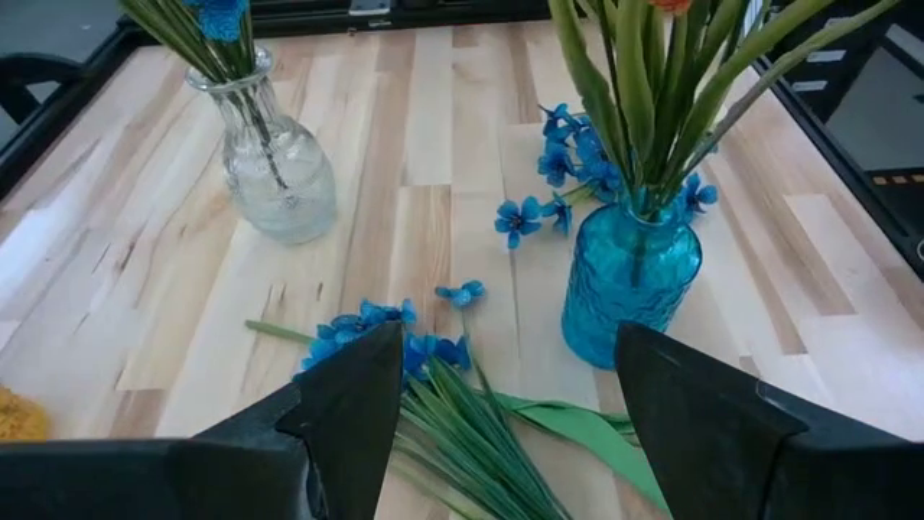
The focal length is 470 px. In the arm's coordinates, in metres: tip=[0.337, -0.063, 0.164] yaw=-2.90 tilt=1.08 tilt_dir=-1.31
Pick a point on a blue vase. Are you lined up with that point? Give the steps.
Blue vase: pixel (631, 282)
Where the gripper would land if lowered straight down: below the image
Offset right in the image ~ 0.066 m
Offset up in the image ~ 0.086 m
Image right, in the arm's axes = (cos(yaw), sin(yaw)) = (cos(-2.90), sin(-2.90)) = (-0.971, -0.239)
Image up, in the arm's axes = (-sin(yaw), cos(yaw)) = (0.239, -0.971)
Move = offset right * image right + offset up * image up = 0.066 * (-0.971, -0.239) + 0.086 * (0.239, -0.971) = (-0.044, -0.099) m
Goal = tip + move = (0.337, -0.063) + (-0.044, -0.099) = (0.293, -0.162) m
Distance to move = sqrt((-0.044)**2 + (-0.099)**2) = 0.108 m
Lined up (within 0.02 m)? 0.108 >= 0.02, so no
